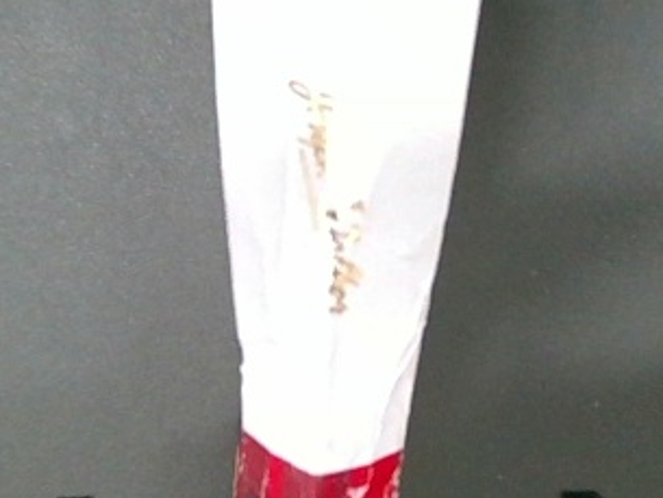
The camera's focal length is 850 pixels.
Q1. i need the depth for the red cookie box at 342,251
A1. 11.2 centimetres

Q2. By what amount is the point at 224,338 deeper than the point at 288,51?
A2. 11.4 centimetres

Q3. Tell me the distance from the viewpoint to the point at 381,372.
A3. 11.5 centimetres

Q4. The point at 542,22 — depth?
A4. 21.1 centimetres

